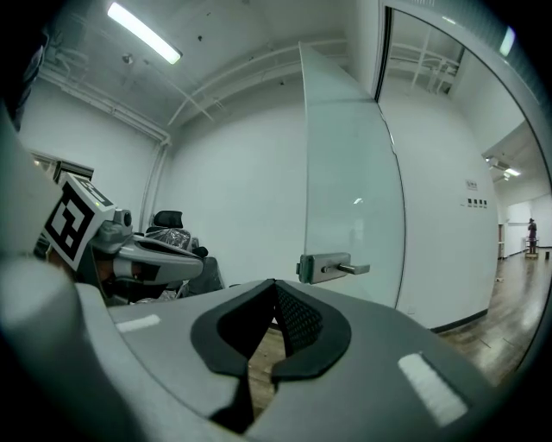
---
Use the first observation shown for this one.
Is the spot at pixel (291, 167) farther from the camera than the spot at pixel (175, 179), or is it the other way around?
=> spot at pixel (175, 179)
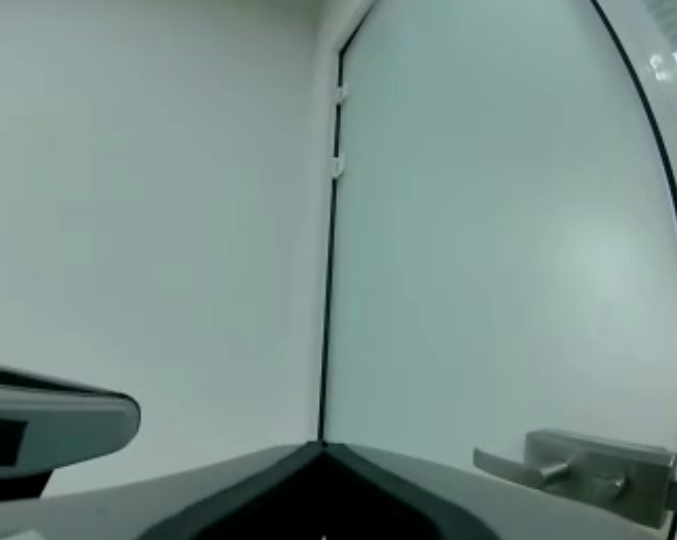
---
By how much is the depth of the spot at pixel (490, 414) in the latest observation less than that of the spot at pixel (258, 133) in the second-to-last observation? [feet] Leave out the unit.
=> 3.3
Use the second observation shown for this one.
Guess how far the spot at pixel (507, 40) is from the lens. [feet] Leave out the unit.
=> 1.5
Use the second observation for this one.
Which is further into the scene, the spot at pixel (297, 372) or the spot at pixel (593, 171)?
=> spot at pixel (297, 372)
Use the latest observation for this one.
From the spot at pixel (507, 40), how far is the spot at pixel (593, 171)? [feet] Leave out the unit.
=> 1.0
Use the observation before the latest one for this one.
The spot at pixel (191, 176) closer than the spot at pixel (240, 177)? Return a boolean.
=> false
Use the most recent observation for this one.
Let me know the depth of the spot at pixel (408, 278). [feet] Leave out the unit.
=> 2.1
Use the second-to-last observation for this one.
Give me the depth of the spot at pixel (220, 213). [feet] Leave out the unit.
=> 4.7
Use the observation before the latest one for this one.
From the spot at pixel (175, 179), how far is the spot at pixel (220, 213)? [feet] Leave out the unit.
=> 4.4
